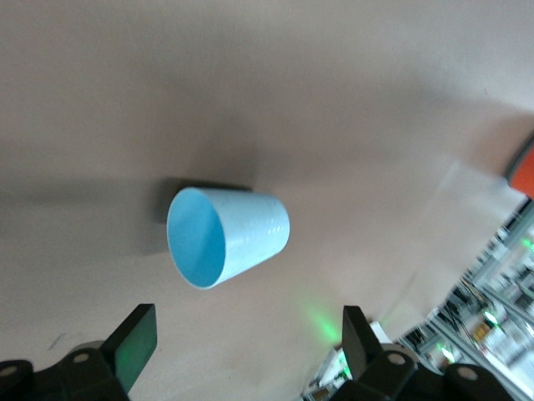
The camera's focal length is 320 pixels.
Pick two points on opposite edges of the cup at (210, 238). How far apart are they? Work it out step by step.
True span ~ 10.0 cm
Opposite edges: (167, 238), (288, 238)
Apparent span = 288 - 167 = 121 px
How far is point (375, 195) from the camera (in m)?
0.444
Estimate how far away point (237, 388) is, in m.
0.548
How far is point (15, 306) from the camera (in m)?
0.229
